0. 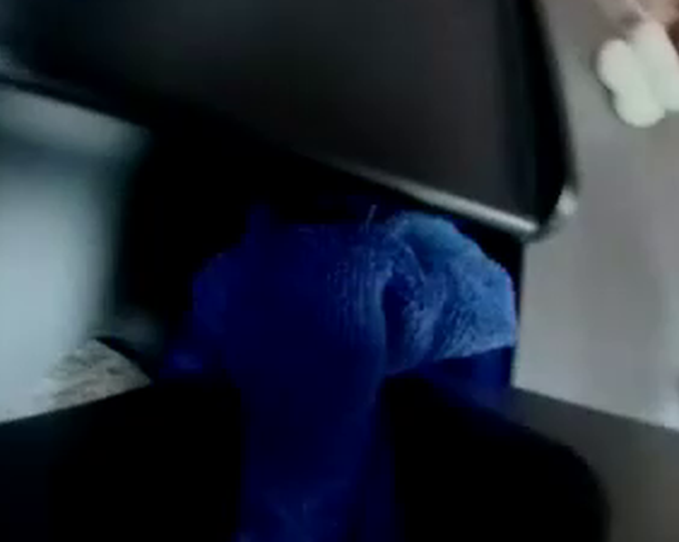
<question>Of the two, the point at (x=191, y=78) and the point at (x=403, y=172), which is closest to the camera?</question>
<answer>point at (x=191, y=78)</answer>
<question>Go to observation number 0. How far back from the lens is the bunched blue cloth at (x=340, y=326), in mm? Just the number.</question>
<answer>85</answer>
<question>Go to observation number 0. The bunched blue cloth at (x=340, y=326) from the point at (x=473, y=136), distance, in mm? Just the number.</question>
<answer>73</answer>
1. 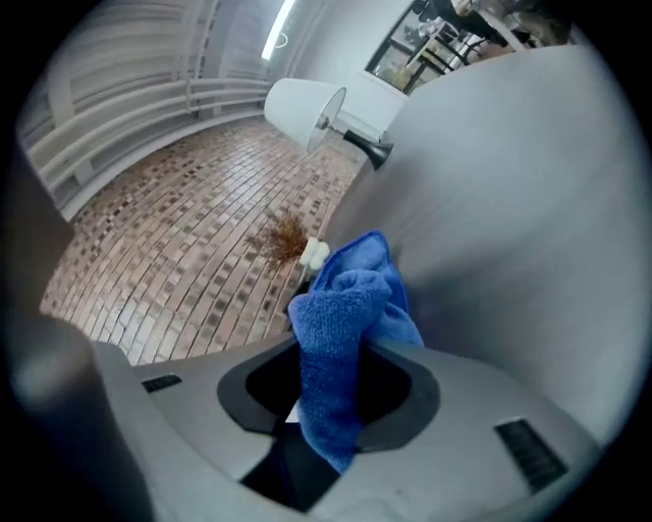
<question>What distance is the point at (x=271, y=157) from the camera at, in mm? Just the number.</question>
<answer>1224</answer>
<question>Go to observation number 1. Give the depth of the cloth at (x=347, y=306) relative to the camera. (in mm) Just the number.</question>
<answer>85</answer>
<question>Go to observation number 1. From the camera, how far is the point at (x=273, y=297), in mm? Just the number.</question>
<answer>660</answer>
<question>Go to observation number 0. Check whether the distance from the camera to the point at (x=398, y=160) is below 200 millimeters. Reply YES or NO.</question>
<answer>YES</answer>
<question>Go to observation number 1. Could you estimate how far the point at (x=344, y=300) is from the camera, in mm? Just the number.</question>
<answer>87</answer>
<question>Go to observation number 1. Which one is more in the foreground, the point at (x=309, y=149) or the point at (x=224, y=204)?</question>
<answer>point at (x=309, y=149)</answer>
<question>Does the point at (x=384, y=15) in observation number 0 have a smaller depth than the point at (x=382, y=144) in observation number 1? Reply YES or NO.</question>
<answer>YES</answer>
